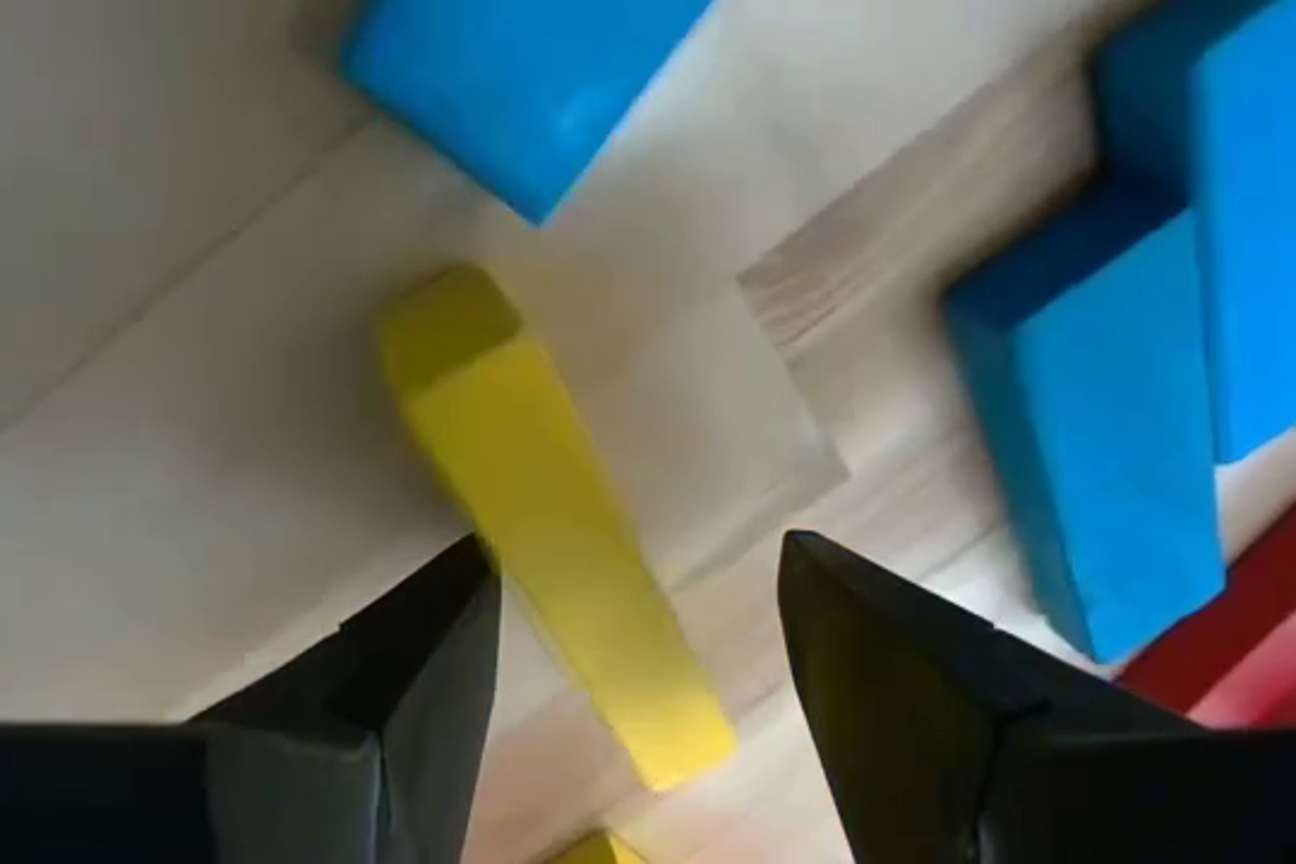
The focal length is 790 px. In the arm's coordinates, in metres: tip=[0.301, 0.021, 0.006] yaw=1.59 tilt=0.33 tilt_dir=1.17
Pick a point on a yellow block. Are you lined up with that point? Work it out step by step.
Yellow block: at (553, 541)
Where the gripper would land: (640, 568)
Error right in the image ≈ -0.015 m
Error up in the image ≈ 0.013 m
Image right, in the arm's axes = (cos(yaw), sin(yaw)) = (cos(1.59), sin(1.59)) = (-0.019, 1.000)
Image up, in the arm's axes = (-sin(yaw), cos(yaw)) = (-1.000, -0.019)
Move = error right × image right + error up × image up = -0.015 × (-0.019, 1.000) + 0.013 × (-1.000, -0.019) = (-0.013, -0.015) m
Goal = tip + move = (0.301, 0.021) + (-0.013, -0.015) = (0.288, 0.006) m
Distance to move = √((-0.013)² + (-0.015)²) = 0.01985 m
Lined up (within 0.02 m)? 0.01985 < 0.02, so yes
